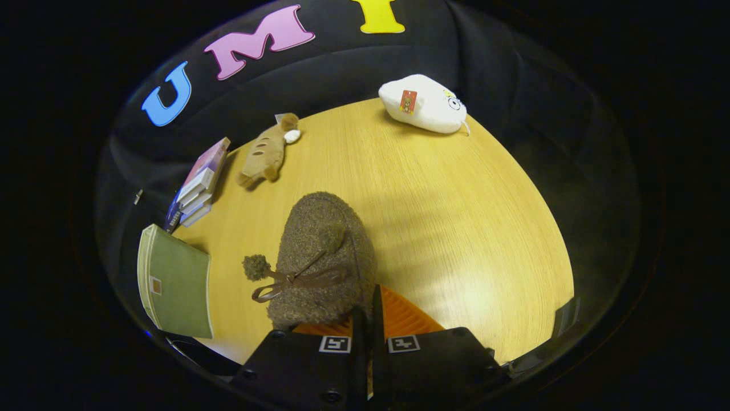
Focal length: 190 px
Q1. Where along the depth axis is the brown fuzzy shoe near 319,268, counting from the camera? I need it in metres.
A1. Looks like 0.116 m.

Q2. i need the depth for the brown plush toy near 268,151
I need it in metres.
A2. Looks like 0.364 m.

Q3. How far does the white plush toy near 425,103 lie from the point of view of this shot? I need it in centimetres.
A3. Its depth is about 27.3 cm.

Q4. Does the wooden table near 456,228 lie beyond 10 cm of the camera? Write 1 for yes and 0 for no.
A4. 1

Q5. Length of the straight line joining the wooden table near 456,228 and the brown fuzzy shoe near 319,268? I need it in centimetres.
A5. ~20.2 cm

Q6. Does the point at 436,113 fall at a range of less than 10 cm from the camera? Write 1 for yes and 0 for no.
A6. 0

